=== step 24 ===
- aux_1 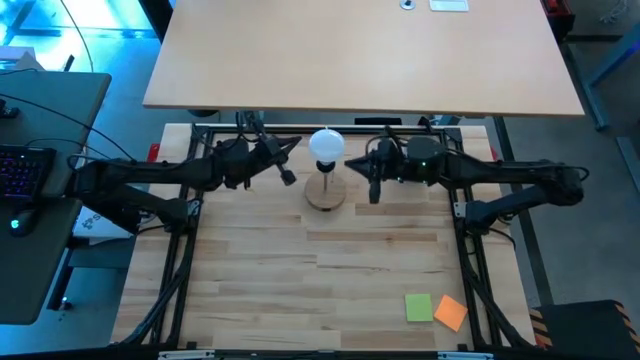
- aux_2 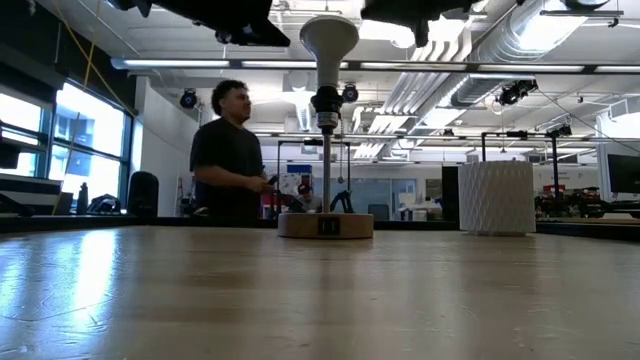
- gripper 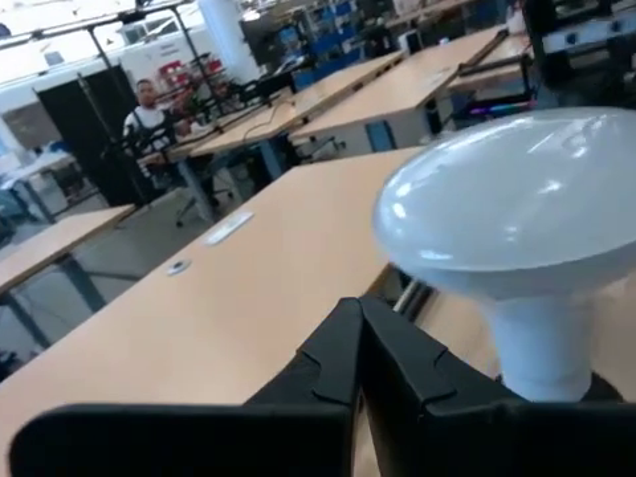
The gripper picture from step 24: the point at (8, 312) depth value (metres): 2.8
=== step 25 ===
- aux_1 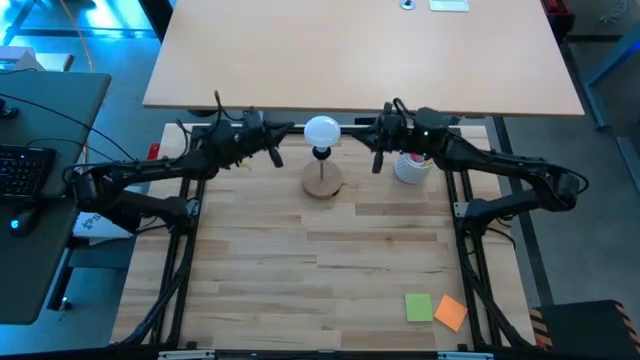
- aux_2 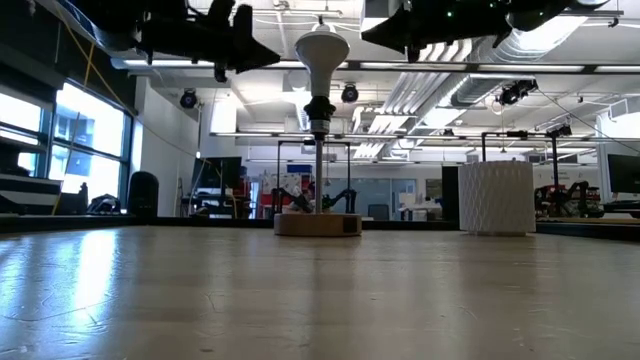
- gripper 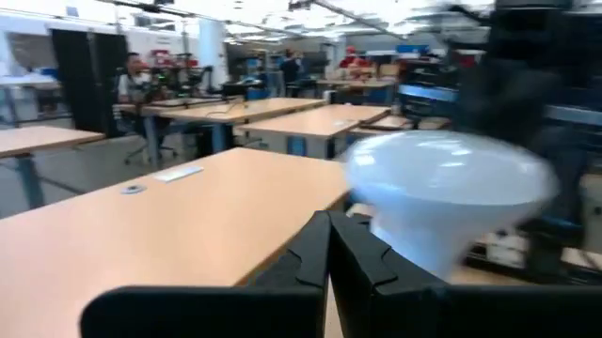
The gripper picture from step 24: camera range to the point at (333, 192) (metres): 1.2
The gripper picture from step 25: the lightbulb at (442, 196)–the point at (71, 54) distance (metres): 4.0
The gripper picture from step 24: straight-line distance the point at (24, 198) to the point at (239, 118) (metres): 2.4
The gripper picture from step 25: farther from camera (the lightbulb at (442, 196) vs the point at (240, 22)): point at (240, 22)
